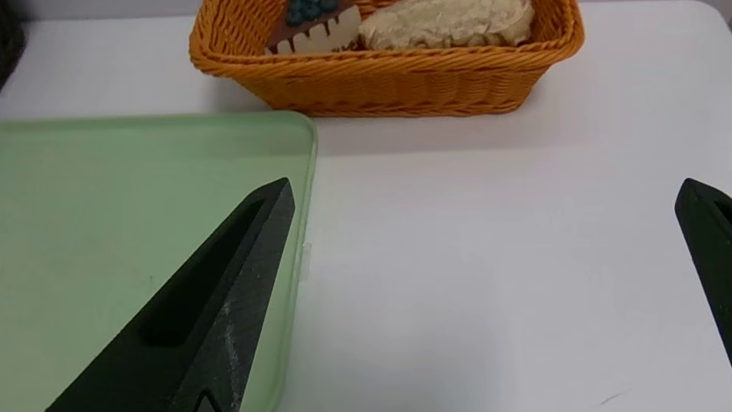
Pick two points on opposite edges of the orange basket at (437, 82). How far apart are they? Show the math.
Real size: about 31.6 cm
Opposite edges: (195, 26), (582, 26)
Size in pixels = 582 - 195 = 387 px
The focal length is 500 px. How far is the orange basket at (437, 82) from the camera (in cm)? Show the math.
Distance from the camera = focal length * real size / size in pixels = 500 * 31.6 / 387 = 40.8 cm
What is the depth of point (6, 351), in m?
0.319
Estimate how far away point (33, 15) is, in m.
0.570
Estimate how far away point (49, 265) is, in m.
0.360
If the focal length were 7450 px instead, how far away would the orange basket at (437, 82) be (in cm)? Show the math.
Distance from the camera = focal length * real size / size in pixels = 7450 * 31.6 / 387 = 608.3 cm
